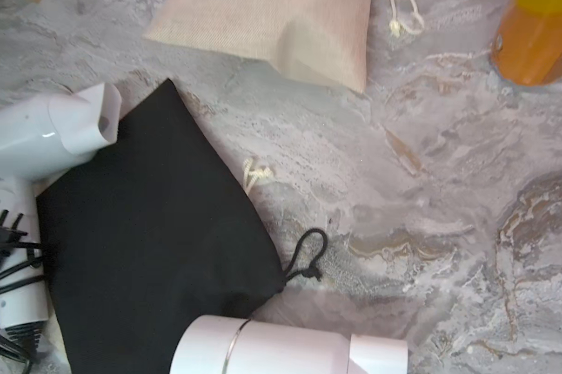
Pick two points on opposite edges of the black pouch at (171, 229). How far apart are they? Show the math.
True span: about 20.5 cm
Edges: (60, 326), (233, 177)
Span in the image = sqrt((233 - 60)^2 + (326 - 177)^2) = 228 px
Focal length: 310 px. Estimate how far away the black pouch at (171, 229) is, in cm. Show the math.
Distance from the camera = focal length * true span / span in the image = 310 * 20.5 / 228 = 27.9 cm
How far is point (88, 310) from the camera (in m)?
0.285
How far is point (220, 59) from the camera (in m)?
0.334
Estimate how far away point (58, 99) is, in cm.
28.7
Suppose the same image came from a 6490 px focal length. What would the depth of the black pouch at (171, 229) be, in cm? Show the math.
Distance from the camera = focal length * true span / span in the image = 6490 * 20.5 / 228 = 583.5 cm
